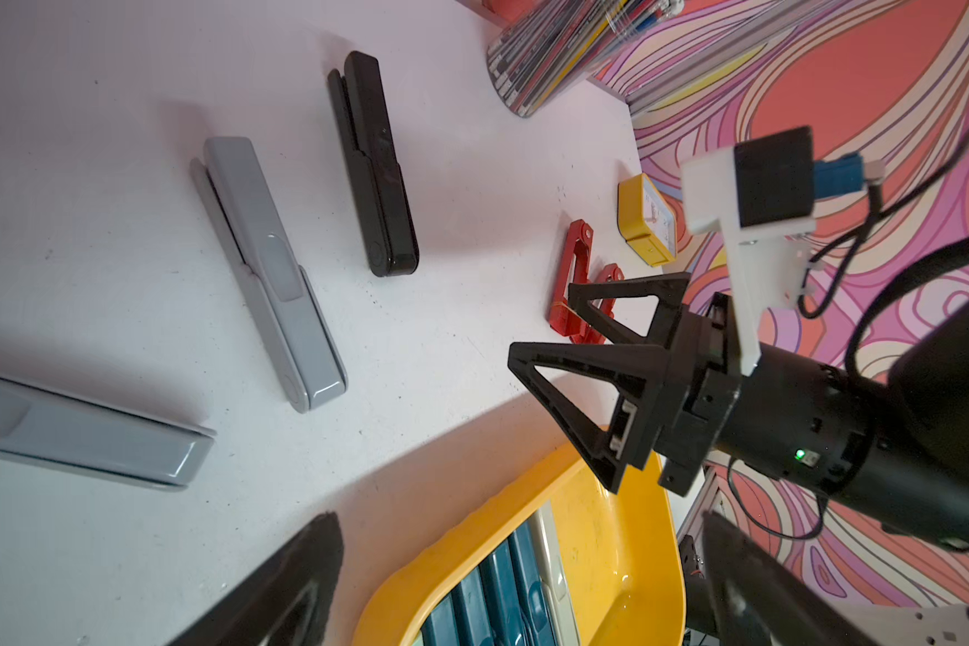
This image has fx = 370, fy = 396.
the grey stapler @ (x=232, y=187) in-plane fingertip correction: left by 0.145 meters, up by 0.061 meters
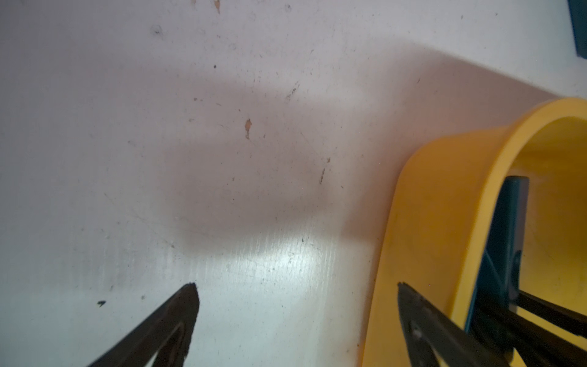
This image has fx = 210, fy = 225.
the shallow yellow storage box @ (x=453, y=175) in-plane fingertip correction: right by 0.076 meters, up by 0.046 meters
